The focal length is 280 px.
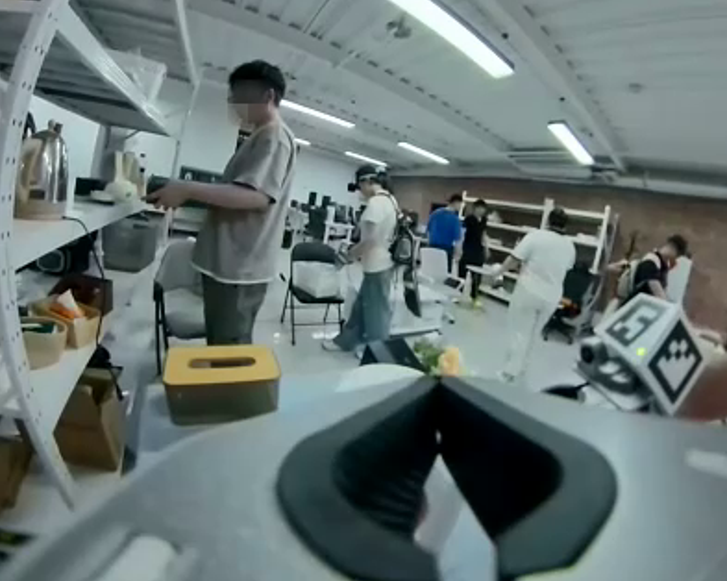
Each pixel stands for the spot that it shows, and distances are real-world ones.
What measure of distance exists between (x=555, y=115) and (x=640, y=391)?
3.84m

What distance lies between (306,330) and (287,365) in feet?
1.90

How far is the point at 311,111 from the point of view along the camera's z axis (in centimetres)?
381.8

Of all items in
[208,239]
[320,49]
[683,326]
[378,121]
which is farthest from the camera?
[378,121]

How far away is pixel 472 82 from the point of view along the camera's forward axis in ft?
7.96

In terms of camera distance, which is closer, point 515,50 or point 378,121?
point 515,50

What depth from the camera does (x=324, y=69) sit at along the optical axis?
3.04m

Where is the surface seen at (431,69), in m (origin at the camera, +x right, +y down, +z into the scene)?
(0.656, -2.436, 2.423)

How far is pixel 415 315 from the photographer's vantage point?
8.692 ft

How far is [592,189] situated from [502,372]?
3517 millimetres

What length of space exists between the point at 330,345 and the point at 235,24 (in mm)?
3195

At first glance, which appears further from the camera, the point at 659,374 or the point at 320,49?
the point at 320,49

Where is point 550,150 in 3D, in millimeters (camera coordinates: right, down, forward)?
(2894, -2172, 3378)

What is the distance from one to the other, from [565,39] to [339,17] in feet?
6.68

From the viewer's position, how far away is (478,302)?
4.37 metres

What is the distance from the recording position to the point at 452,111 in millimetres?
3305

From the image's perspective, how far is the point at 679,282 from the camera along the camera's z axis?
2.13 metres

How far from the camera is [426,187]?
5437mm

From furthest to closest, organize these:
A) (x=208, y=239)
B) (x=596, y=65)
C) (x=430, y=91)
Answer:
(x=430, y=91) > (x=596, y=65) > (x=208, y=239)

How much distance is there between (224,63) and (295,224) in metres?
3.04

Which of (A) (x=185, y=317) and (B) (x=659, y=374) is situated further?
(A) (x=185, y=317)

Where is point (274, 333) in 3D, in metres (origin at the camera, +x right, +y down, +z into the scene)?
(-0.777, 0.386, 2.497)

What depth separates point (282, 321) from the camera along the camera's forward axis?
2722mm
